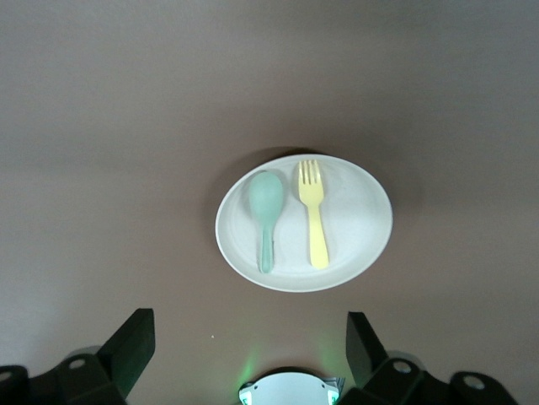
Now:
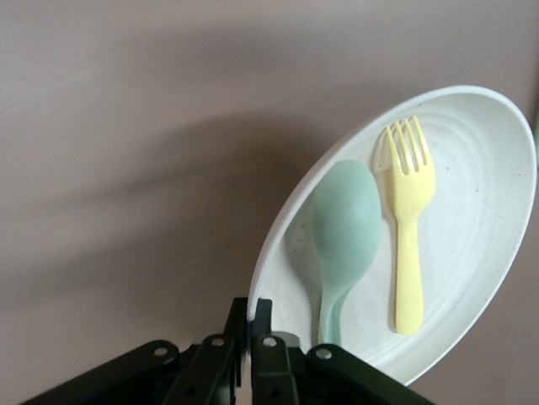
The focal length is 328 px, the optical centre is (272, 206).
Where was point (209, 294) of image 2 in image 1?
[348, 133]
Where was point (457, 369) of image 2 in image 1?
[517, 298]
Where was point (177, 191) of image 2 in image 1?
[361, 31]
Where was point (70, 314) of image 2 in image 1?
[250, 112]
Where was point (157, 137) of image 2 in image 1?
out of view
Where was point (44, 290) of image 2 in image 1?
[241, 85]
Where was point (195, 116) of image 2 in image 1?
out of view
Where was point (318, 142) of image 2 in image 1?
[494, 17]
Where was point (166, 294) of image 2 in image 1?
[318, 121]
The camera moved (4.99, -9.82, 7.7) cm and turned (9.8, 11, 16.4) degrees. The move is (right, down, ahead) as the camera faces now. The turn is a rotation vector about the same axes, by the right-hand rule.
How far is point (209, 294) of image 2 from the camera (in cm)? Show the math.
In image 1: (348, 133)
Lens distortion: small
With the camera's turn undone = (348, 133) rotated by (-9.8, -11, -16.4) degrees = (269, 182)
Disparity in y = 182 - 294 = -112 px
Pixels from centre = 182 - 206 = -24 px
Depth = (focal length × move down - pixels from centre × move ahead) / disparity = (328 × (-9.82) - (-24) × 7.7) / (-112) = (-3220.96 - (-184.8)) / (-112) = -3036.16 / (-112) = 27.1 cm
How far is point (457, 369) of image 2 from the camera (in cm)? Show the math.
In image 1: (517, 298)
Lens distortion: small
With the camera's turn undone = (517, 298) rotated by (-9.8, -11, -16.4) degrees = (460, 285)
Disparity in y = 285 - 369 = -84 px
Pixels from centre = 285 - 206 = 79 px
Depth = (focal length × move down - pixels from centre × move ahead) / disparity = (328 × (-9.82) - 79 × 7.7) / (-84) = (-3220.96 - 608.3) / (-84) = -3829.26 / (-84) = 45.6 cm
